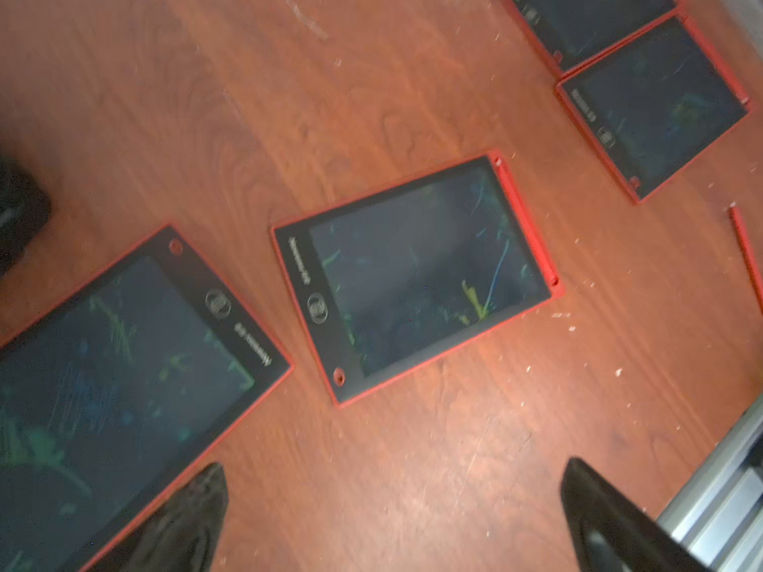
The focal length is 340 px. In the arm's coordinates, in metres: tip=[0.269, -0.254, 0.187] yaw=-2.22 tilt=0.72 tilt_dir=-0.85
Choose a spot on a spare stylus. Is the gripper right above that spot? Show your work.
Spare stylus: pixel (750, 262)
Where the gripper would land: (359, 402)
Gap right in the picture ≈ 0.394 m
Gap up in the picture ≈ 0.118 m
Picture right, in the arm's axes = (cos(yaw), sin(yaw)) = (cos(-2.22), sin(-2.22)) = (-0.605, -0.797)
Picture up, in the arm's axes = (-sin(yaw), cos(yaw)) = (0.797, -0.605)
Move = gap right × picture right + gap up × picture up = 0.394 × (-0.605, -0.797) + 0.118 × (0.797, -0.605) = (-0.144, -0.385) m
Goal = tip + move = (0.269, -0.254) + (-0.144, -0.385) = (0.125, -0.639) m
Distance to move = √((-0.144)² + (-0.385)²) = 0.411 m
Lined up (within 0.02 m)? 0.411 ≥ 0.02, so no
